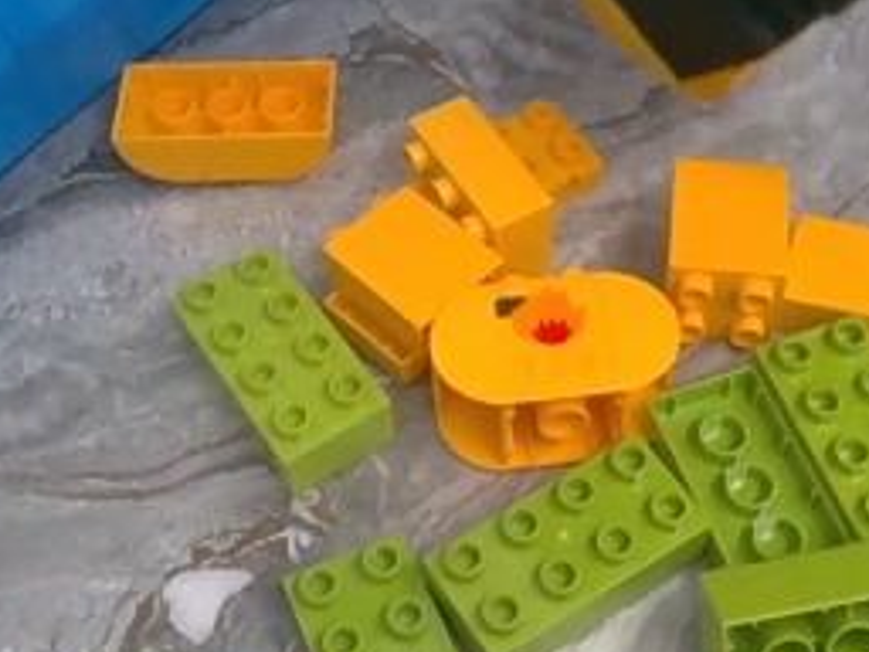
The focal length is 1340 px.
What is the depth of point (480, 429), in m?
0.350
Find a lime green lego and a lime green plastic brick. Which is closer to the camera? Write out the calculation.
Lime green lego: at (381, 646), depth ≈ 31.3 cm
Lime green plastic brick: at (252, 320), depth ≈ 35.4 cm
Depths: 31.3 < 35.4
Closer: lime green lego
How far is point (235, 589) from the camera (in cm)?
33.3
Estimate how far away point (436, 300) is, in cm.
34.6
